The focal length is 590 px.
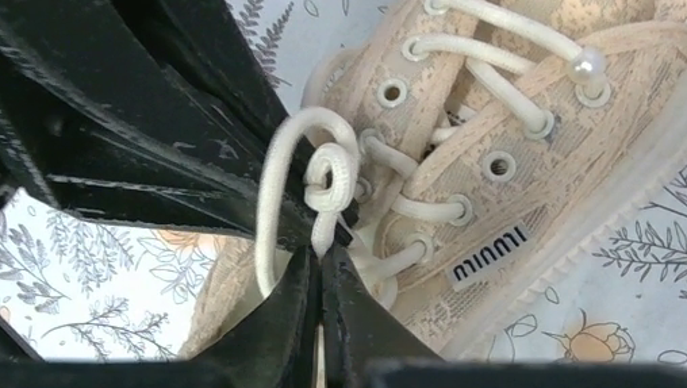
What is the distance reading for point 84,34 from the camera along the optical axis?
0.10m

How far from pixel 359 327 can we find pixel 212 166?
55 mm

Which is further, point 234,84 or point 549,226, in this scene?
point 549,226

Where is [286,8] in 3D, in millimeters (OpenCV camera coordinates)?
(-26, -83, 259)

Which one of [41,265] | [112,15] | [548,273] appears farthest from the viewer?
[41,265]

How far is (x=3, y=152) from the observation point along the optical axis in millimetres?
132

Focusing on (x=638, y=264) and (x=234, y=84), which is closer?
(x=234, y=84)

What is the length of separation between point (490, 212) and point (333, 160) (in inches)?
1.87

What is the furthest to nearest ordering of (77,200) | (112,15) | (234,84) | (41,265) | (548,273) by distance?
(41,265) → (548,273) → (77,200) → (234,84) → (112,15)

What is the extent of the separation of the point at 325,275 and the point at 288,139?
3.3cm

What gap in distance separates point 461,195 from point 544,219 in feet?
0.07

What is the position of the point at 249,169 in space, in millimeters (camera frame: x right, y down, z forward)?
(-22, -6, 134)

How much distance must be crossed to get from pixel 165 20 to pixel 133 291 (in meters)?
0.20

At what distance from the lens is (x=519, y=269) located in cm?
16.0

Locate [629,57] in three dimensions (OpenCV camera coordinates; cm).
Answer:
(7.4, -3.6, 15.3)

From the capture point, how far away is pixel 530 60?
163mm

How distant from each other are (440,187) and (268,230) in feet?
0.17

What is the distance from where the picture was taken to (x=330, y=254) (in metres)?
0.14

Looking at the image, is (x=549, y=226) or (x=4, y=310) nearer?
(x=549, y=226)

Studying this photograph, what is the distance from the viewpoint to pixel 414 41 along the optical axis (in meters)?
0.17

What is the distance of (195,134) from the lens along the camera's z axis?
4.88 inches

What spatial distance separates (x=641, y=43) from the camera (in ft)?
0.50

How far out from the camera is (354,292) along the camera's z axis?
10.9cm
